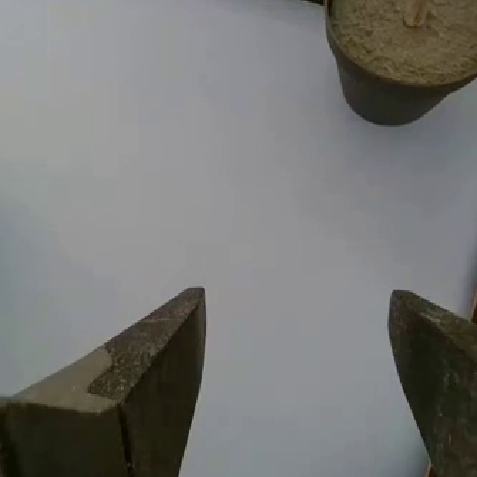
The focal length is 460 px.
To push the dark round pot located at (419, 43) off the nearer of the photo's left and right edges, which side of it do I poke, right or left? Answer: Left.
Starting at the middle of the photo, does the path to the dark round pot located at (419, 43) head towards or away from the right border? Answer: Towards.
